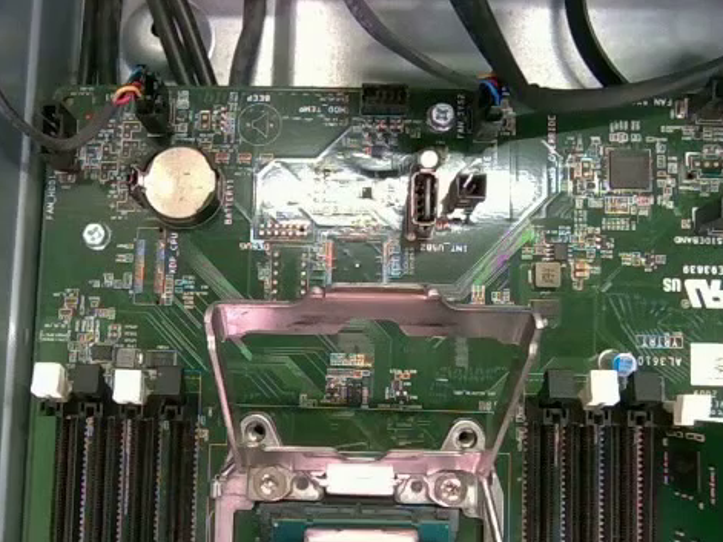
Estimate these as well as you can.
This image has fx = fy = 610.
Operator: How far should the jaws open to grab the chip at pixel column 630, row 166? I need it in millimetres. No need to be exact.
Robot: 11 mm.
